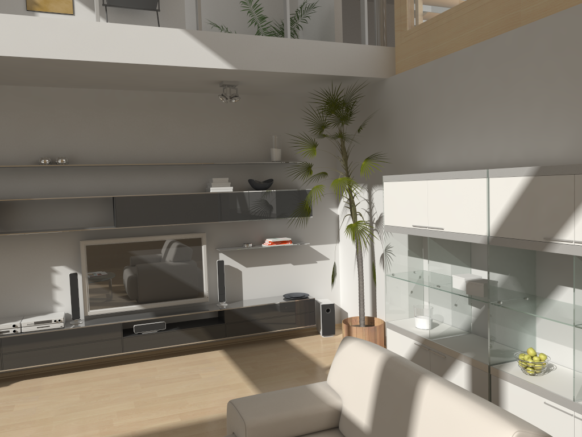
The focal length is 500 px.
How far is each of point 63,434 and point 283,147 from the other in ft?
11.4

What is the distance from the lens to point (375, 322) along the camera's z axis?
5.21 metres

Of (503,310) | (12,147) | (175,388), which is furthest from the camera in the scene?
(12,147)

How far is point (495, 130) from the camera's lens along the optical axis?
11.9ft

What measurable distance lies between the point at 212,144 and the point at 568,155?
3.43 m

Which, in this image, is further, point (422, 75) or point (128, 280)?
point (128, 280)

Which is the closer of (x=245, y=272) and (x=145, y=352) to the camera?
(x=145, y=352)

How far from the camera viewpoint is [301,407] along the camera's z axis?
8.41 feet

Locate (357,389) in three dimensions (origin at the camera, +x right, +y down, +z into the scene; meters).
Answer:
(0.33, 0.85, 2.50)

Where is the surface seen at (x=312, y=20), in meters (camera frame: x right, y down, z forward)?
(0.27, -2.52, 6.44)

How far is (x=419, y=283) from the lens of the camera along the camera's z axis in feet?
12.8

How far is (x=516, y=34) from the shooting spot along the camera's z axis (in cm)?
339

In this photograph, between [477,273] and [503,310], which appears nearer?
[503,310]

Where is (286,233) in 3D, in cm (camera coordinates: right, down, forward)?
(-5, 17, 572)

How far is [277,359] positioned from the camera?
4952 mm

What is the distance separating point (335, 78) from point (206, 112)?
1432 millimetres

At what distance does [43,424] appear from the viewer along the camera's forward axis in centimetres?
373

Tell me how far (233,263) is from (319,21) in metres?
3.18

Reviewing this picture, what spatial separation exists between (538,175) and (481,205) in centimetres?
48

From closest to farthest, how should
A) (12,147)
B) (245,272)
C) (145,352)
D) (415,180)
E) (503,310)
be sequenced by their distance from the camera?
(503,310), (415,180), (12,147), (145,352), (245,272)

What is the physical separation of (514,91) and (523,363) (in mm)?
1788

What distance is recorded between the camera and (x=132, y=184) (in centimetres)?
507

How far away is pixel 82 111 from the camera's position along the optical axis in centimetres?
487
